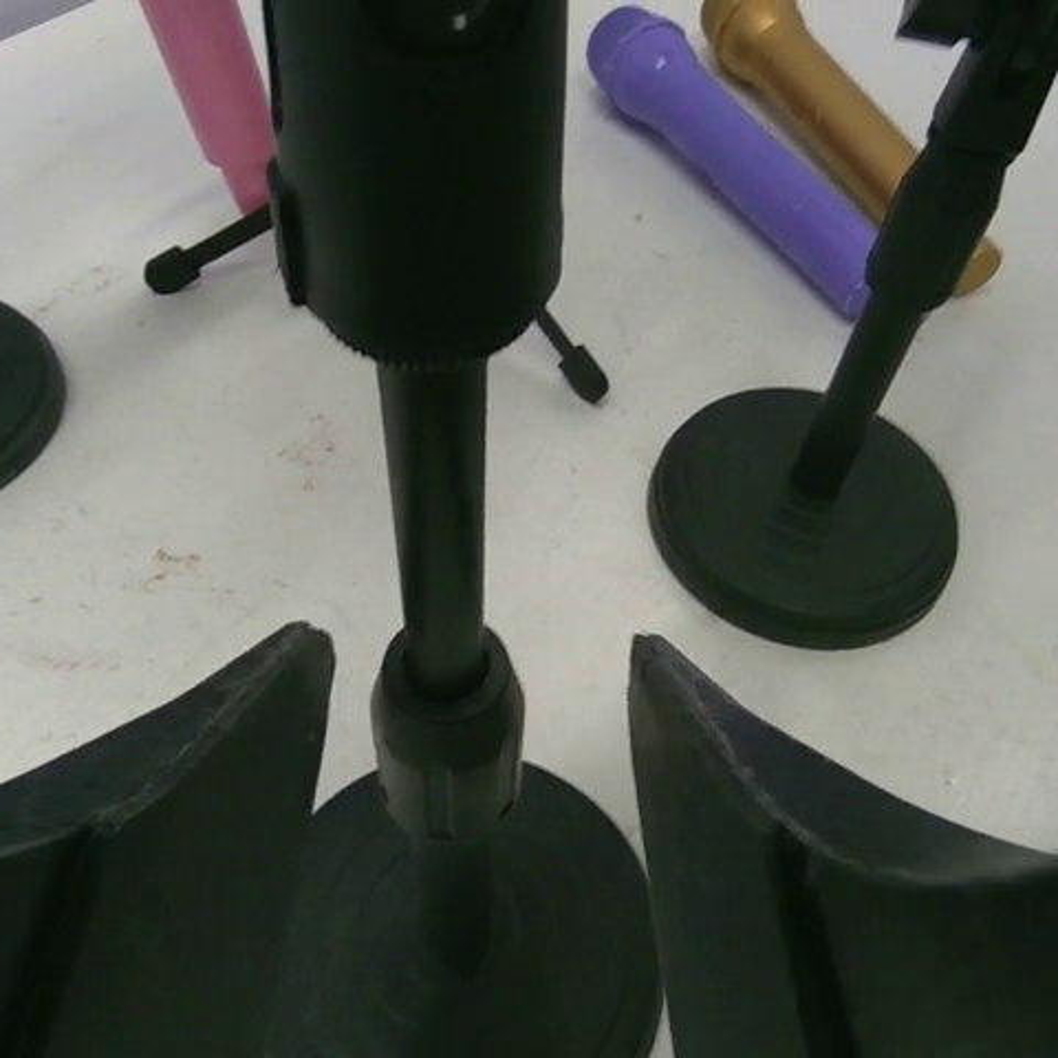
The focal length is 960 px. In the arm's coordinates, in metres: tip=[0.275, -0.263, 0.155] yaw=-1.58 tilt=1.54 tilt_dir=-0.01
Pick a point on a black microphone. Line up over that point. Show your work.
Black microphone: at (415, 155)
Going straight down, the gripper lands at: (467, 920)
Error right in the image ≈ -0.005 m
Error up in the image ≈ -0.016 m (as if seen from straight overhead; perspective puts the point's pixel above the landing spot)
Image right, in the arm's axes = (cos(yaw), sin(yaw)) = (cos(-1.58), sin(-1.58)) = (-0.009, -1.000)
Image up, in the arm's axes = (-sin(yaw), cos(yaw)) = (1.000, -0.009)
Move = error right × image right + error up × image up = -0.005 × (-0.009, -1.000) + (-0.016) × (1.000, -0.009) = (-0.016, 0.005) m
Target = tip + move = (0.275, -0.263) + (-0.016, 0.005) = (0.259, -0.258) m
Distance to move = √((-0.016)² + 0.005²) = 0.017 m
Already lined up (within 0.02 m)? 0.017 < 0.02, so yes
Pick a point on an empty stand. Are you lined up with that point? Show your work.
Empty stand: at (803, 519)
Going straight down, the gripper lands at: (467, 920)
Error right in the image ≈ 0.112 m
Error up in the image ≈ 0.132 m
Image right, in the arm's axes = (cos(yaw), sin(yaw)) = (cos(-1.58), sin(-1.58)) = (-0.009, -1.000)
Image up, in the arm's axes = (-sin(yaw), cos(yaw)) = (1.000, -0.009)
Move = error right × image right + error up × image up = 0.112 × (-0.009, -1.000) + 0.132 × (1.000, -0.009) = (0.131, -0.113) m
Target = tip + move = (0.275, -0.263) + (0.131, -0.113) = (0.406, -0.376) m
Distance to move = √(0.131² + (-0.113)²) = 0.173 m
Lined up (within 0.02 m)? 0.173 ≥ 0.02, so no
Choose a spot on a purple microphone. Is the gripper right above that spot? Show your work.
Purple microphone: at (735, 155)
Going straight down, the gripper lands at: (467, 920)
Error right in the image ≈ 0.112 m
Error up in the image ≈ 0.335 m
Image right, in the arm's axes = (cos(yaw), sin(yaw)) = (cos(-1.58), sin(-1.58)) = (-0.009, -1.000)
Image up, in the arm's axes = (-sin(yaw), cos(yaw)) = (1.000, -0.009)
Move = error right × image right + error up × image up = 0.112 × (-0.009, -1.000) + 0.335 × (1.000, -0.009) = (0.334, -0.115) m
Target = tip + move = (0.275, -0.263) + (0.334, -0.115) = (0.609, -0.378) m
Distance to move = √(0.334² + (-0.115)²) = 0.353 m
Lined up (within 0.02 m)? 0.353 ≥ 0.02, so no
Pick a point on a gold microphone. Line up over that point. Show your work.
Gold microphone: at (843, 133)
Going straight down, the gripper lands at: (467, 920)
Error right in the image ≈ 0.169 m
Error up in the image ≈ 0.360 m
Image right, in the arm's axes = (cos(yaw), sin(yaw)) = (cos(-1.58), sin(-1.58)) = (-0.009, -1.000)
Image up, in the arm's axes = (-sin(yaw), cos(yaw)) = (1.000, -0.009)
Move = error right × image right + error up × image up = 0.169 × (-0.009, -1.000) + 0.360 × (1.000, -0.009) = (0.358, -0.172) m
Target = tip + move = (0.275, -0.263) + (0.358, -0.172) = (0.633, -0.435) m
Distance to move = √(0.358² + (-0.172)²) = 0.397 m
Already lined up (within 0.02 m)? 0.397 ≥ 0.02, so no
